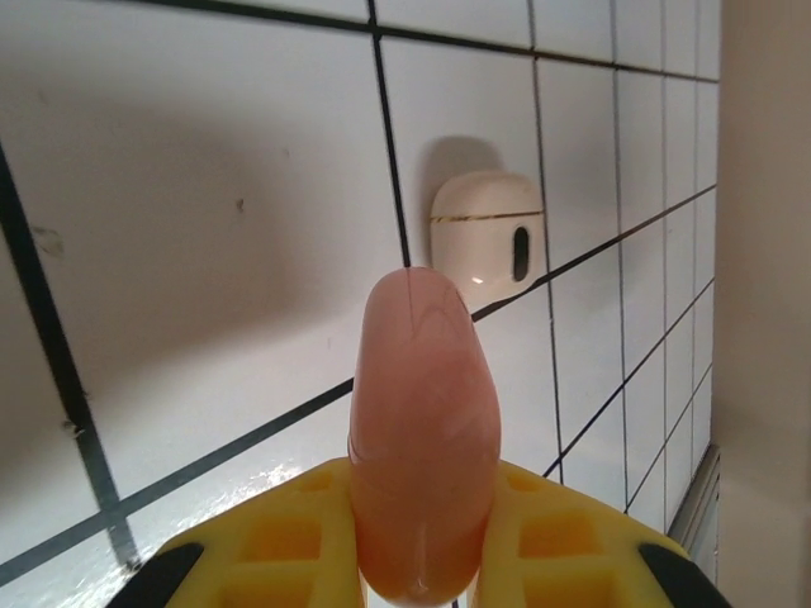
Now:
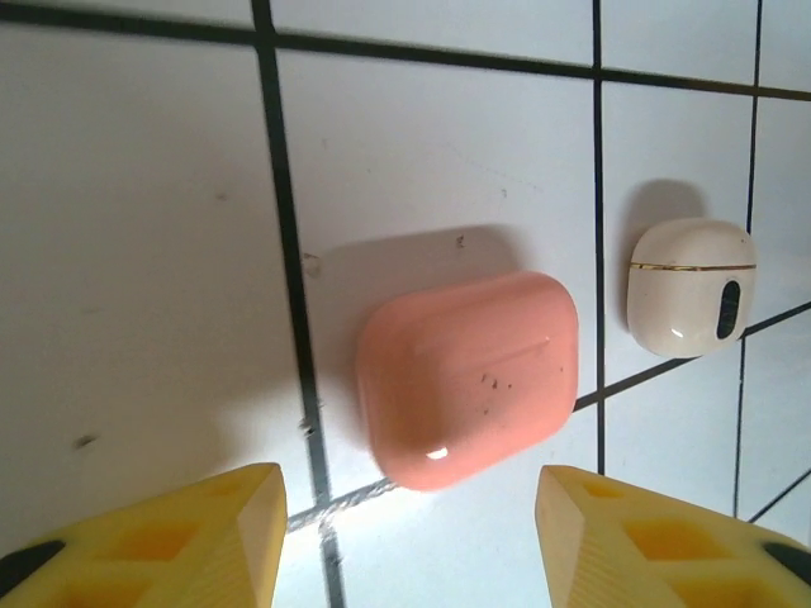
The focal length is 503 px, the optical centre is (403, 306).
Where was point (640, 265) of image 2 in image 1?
[438, 218]
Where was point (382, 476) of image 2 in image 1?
[185, 463]
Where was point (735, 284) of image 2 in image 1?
[523, 229]
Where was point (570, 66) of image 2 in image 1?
[343, 20]
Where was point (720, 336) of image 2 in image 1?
[516, 279]
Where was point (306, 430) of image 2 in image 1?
[71, 429]
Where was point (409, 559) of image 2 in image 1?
hidden
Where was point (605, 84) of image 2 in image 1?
[384, 39]
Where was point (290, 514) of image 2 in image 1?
[66, 526]
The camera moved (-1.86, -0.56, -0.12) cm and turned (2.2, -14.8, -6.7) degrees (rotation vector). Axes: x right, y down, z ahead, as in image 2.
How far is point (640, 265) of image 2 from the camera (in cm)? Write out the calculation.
In image 1: (438, 218)
Lens distortion: small
Corrected for the turn = (438, 218) rotated by (-2.2, 14.8, 6.7) degrees = (583, 246)
Parallax in x = 583 - 640 = -57 px
Pixels from centre = 583 - 403 = 180 px
Depth = (focal length * move right - pixels from centre * move ahead) / parallax = (503 * (-1.86) - 180 * (-0.12)) / (-57) = (-935.58 - (-21.6)) / (-57) = -913.98 / (-57) = 16.0 cm
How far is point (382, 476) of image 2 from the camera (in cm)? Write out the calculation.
In image 1: (185, 463)
Lens distortion: small
Corrected for the turn = (185, 463) rotated by (-2.2, 14.8, 6.7) degrees = (309, 454)
Parallax in x = 309 - 382 = -73 px
Pixels from centre = 309 - 403 = -94 px
Depth = (focal length * move right - pixels from centre * move ahead) / parallax = (503 * (-1.86) - (-94) * (-0.12)) / (-73) = (-935.58 - 11.28) / (-73) = -946.86 / (-73) = 13.0 cm
